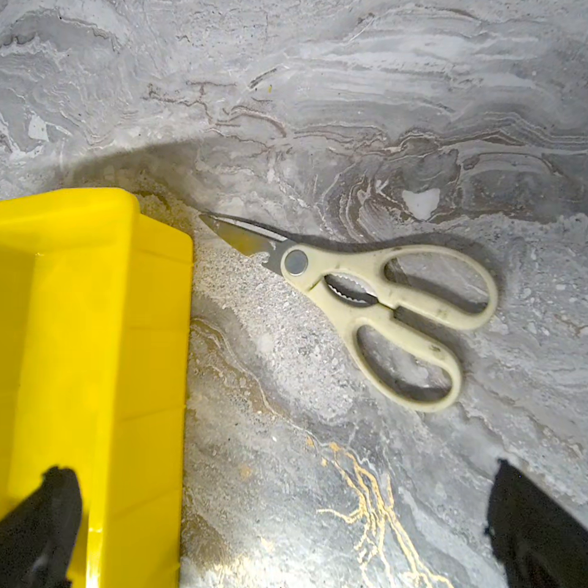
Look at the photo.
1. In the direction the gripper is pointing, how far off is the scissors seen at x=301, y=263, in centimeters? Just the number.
16.5
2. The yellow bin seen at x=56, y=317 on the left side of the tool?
Yes.
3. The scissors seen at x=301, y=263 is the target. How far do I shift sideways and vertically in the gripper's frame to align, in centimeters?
1.0 to the right / 3.0 down
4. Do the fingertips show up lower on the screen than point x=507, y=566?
No.
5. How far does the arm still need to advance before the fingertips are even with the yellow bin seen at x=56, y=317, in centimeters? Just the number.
22.0
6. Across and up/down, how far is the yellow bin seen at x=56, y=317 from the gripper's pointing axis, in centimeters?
18.7 to the left / 10.4 down
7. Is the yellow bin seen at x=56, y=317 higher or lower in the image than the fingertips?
Higher.
